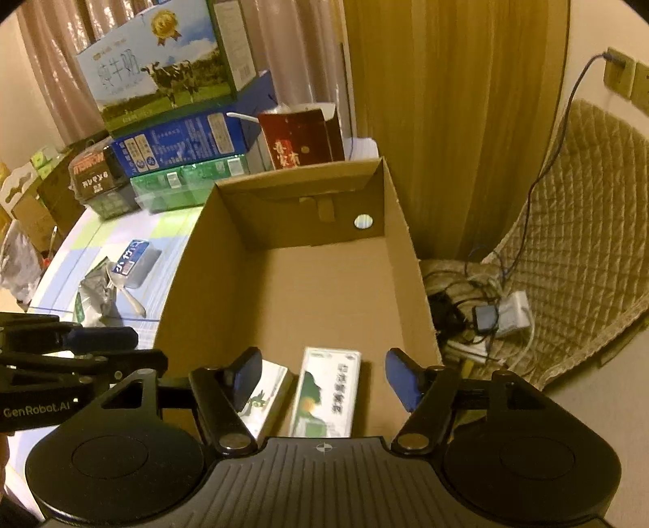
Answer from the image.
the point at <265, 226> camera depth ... 40.0 cm
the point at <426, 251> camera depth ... 87.9 cm
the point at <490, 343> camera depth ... 59.9 cm
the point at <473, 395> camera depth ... 7.7 cm
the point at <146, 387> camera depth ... 7.2 cm
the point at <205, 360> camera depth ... 28.7 cm
